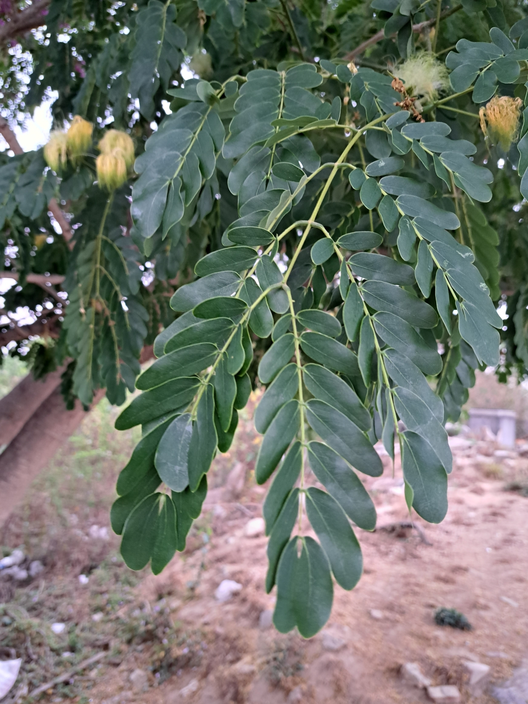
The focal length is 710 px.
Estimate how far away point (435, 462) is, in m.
0.292
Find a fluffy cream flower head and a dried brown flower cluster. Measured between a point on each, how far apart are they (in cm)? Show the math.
Fluffy cream flower head: pixel (423, 75), depth ~ 42.3 cm
Dried brown flower cluster: pixel (406, 100), depth ~ 38.9 cm
Difference across the image ~ 3.2 cm
Depth difference = 42.3 - 38.9 = 3.4 cm
Distance = sqrt(difference across the image**2 + depth difference**2) = sqrt(3.2**2 + 3.4**2) = 4.7 cm
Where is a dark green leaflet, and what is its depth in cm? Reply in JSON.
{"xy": [303, 589], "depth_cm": 27.2}
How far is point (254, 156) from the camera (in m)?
0.397
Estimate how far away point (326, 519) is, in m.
0.280
